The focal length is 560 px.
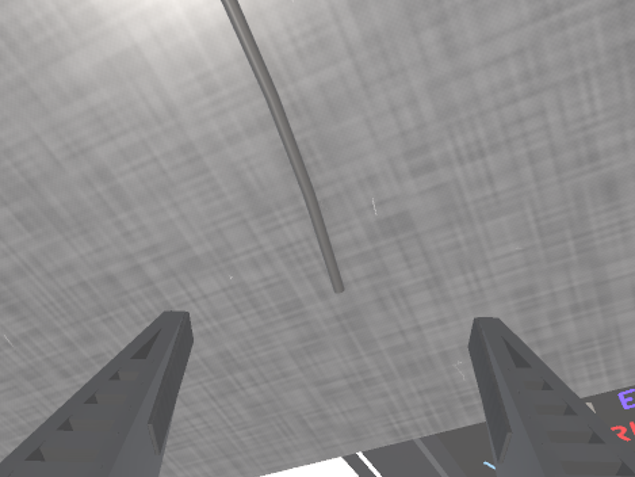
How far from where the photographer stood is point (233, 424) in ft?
0.91

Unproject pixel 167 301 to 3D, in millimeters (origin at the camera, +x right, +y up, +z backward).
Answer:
(-62, -26, -233)

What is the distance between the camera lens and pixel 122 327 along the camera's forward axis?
0.796ft

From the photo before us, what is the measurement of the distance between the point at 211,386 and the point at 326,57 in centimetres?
16.0

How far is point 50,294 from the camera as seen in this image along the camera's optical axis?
23.4 centimetres

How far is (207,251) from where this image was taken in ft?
0.72

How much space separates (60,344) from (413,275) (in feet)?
0.52

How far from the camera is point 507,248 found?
0.21m

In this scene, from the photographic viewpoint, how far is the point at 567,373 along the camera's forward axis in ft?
0.81

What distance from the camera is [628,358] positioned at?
0.786 feet

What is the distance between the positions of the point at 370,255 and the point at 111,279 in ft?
0.34

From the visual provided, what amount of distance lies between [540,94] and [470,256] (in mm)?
65

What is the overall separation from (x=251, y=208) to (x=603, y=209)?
0.414 ft

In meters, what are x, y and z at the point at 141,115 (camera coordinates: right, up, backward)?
(-0.059, 0.041, -0.188)

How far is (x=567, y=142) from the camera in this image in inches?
7.35

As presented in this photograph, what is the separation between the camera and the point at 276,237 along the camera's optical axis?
21.3 cm

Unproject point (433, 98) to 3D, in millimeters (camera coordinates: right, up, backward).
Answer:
(37, 45, -180)
